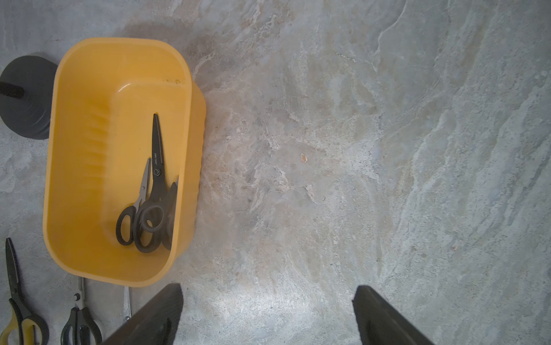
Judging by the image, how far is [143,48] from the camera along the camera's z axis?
218 millimetres

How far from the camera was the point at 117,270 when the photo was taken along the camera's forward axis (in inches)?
9.22

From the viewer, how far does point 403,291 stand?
238 mm

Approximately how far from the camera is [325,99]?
9.76 inches

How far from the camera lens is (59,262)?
0.222 metres

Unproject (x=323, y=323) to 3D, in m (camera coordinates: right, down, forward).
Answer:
(0.073, 0.169, 0.250)

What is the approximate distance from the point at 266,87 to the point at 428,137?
209 millimetres

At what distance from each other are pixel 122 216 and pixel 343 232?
307mm

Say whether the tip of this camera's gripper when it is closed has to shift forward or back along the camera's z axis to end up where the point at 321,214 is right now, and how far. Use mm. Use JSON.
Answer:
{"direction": "forward", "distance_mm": 155}

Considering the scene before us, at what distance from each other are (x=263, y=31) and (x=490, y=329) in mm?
440

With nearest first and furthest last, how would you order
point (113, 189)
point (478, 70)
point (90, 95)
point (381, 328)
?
point (381, 328), point (478, 70), point (90, 95), point (113, 189)

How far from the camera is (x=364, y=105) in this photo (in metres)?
0.242

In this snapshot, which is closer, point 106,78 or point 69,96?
point 69,96

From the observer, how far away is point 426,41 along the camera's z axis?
9.14 inches

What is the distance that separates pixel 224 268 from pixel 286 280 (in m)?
0.085

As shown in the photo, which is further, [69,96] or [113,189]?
[113,189]

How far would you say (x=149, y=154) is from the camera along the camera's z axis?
277 mm

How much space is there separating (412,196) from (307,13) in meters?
0.253

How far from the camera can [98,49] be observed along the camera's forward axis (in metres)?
0.220

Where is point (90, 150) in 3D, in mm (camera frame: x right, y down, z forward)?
(-235, -40, 257)

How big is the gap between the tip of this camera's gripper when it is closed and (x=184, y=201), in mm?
150

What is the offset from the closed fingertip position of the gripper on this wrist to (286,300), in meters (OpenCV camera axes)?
(0.026, 0.094, 0.161)

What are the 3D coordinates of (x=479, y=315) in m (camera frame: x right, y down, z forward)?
(0.253, 0.146, 0.228)

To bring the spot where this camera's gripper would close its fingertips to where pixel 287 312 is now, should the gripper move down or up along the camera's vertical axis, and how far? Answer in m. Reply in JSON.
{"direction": "down", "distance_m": 0.109}

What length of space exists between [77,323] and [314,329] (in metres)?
0.349

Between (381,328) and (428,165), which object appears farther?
(428,165)

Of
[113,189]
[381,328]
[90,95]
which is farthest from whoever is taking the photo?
[113,189]
